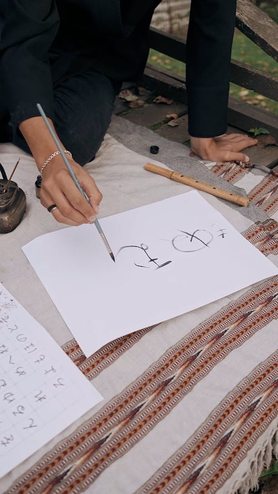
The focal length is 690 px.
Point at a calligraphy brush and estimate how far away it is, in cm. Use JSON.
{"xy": [74, 178], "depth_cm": 106.2}
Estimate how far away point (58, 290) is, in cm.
110.9
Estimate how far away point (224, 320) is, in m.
1.087
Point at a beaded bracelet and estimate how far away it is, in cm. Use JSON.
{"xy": [51, 158], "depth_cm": 112.8}
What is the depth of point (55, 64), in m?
1.444
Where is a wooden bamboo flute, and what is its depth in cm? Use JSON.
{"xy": [197, 184], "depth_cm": 130.3}
